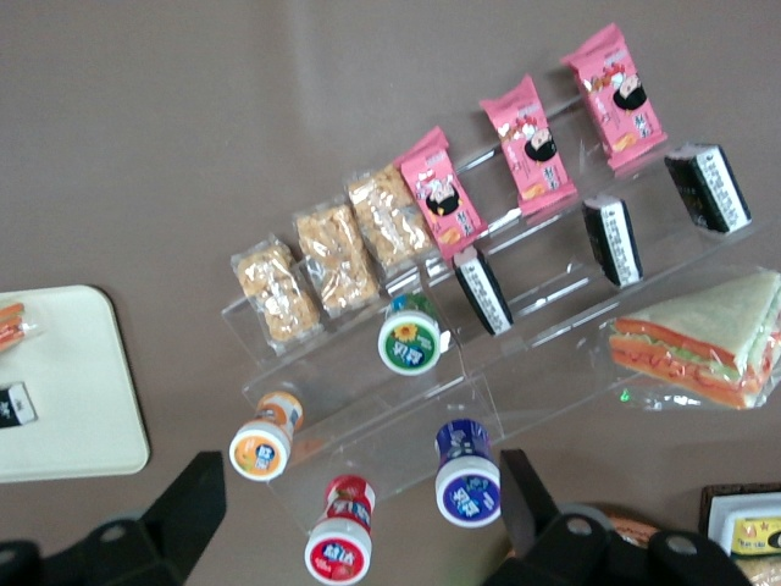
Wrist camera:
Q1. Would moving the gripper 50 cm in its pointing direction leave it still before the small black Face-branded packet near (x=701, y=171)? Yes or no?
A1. No

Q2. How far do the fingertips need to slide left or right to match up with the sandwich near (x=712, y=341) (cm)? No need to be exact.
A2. It comes to 23 cm to the right.

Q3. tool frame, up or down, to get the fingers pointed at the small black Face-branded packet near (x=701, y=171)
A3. The gripper should go up.

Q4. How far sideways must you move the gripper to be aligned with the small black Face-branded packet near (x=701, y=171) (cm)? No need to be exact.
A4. About 26 cm to the right, I think.

